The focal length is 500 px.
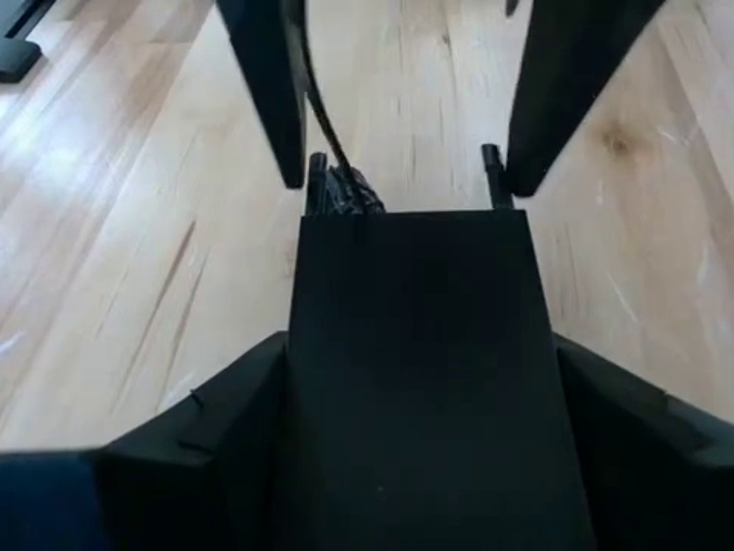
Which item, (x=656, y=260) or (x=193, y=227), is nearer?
(x=656, y=260)

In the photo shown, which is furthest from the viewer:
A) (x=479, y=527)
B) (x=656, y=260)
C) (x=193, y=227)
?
(x=193, y=227)

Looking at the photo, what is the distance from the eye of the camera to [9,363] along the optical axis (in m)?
0.153

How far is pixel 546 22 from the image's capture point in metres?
0.104

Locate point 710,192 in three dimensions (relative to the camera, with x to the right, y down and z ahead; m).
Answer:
(0.118, -0.029, 0.167)

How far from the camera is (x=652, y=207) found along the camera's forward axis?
0.166 m

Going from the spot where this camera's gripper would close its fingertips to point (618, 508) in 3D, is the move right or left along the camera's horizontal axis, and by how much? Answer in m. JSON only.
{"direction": "right", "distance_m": 0.025}

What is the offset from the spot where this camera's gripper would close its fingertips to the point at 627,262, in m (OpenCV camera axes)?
(0.071, -0.022, 0.045)

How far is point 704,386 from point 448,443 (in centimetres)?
9.4

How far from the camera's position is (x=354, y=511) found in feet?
0.240

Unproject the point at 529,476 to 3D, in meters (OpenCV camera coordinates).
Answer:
(0.025, 0.031, 0.074)

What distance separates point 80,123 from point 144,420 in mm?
151

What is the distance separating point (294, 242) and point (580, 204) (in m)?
0.100

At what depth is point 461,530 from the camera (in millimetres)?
71

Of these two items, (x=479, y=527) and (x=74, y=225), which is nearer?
(x=479, y=527)

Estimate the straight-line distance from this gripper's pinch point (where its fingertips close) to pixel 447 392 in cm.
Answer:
2.7

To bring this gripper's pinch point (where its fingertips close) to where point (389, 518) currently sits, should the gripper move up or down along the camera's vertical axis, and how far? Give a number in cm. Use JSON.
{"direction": "down", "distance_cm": 1.8}

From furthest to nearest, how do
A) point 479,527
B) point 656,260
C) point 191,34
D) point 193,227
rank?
point 191,34, point 193,227, point 656,260, point 479,527

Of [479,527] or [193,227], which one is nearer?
[479,527]

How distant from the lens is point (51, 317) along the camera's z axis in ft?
0.529

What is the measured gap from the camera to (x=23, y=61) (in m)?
0.243

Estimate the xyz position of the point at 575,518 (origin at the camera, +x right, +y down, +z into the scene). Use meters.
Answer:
(0.031, 0.036, 0.072)

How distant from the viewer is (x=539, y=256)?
158 millimetres

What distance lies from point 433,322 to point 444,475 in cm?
2.7

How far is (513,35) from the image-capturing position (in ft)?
0.754

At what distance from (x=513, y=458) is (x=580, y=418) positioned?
14 millimetres
